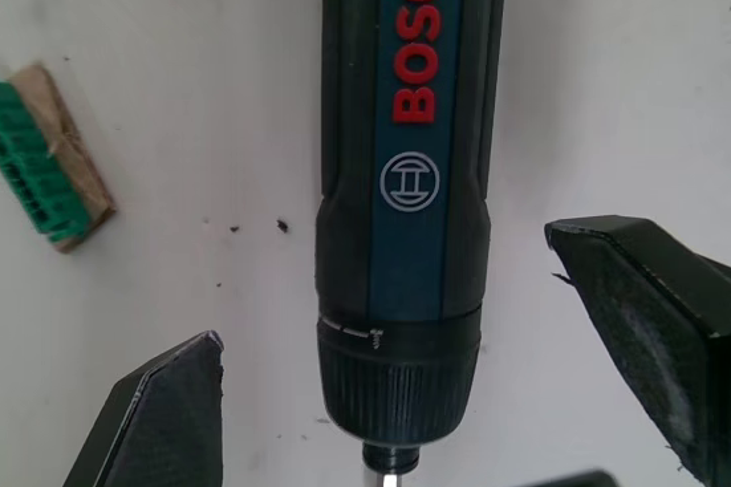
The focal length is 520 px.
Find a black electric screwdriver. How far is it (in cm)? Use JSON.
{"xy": [410, 25], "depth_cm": 9.6}
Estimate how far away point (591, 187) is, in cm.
13.4
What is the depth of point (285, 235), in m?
0.151
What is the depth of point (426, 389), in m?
0.116
